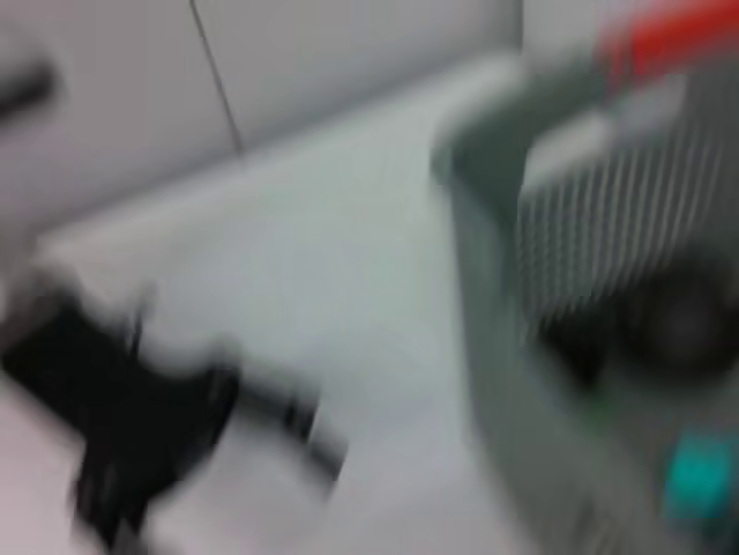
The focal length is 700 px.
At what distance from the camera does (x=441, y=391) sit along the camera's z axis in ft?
1.637

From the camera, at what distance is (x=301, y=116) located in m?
0.696

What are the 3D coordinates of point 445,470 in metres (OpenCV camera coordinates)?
(0.044, 0.124, 0.458)

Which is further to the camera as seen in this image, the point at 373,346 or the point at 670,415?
the point at 373,346

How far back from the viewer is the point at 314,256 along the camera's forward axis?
24.05 inches

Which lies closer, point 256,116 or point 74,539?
point 74,539

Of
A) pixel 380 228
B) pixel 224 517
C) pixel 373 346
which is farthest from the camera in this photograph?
pixel 380 228

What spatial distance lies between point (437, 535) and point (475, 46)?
20.14 inches

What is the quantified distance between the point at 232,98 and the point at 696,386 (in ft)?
1.500

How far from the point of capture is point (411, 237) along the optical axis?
2.010 feet

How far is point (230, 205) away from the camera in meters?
0.676

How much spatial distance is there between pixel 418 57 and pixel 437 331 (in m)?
0.322

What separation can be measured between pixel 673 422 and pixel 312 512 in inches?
9.42

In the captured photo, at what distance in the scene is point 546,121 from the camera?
367 millimetres

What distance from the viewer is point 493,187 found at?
37.8 centimetres

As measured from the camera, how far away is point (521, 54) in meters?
0.729

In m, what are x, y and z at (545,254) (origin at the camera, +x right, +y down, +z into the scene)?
(0.101, -0.015, 0.422)

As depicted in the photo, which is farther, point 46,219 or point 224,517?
point 46,219

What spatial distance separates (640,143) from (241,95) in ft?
1.256

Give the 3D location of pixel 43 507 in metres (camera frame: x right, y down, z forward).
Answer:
(-0.224, 0.152, 0.474)

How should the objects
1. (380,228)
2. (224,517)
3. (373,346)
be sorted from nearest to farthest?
(224,517), (373,346), (380,228)

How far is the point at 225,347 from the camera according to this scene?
0.551m

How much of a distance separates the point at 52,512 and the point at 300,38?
44.1cm
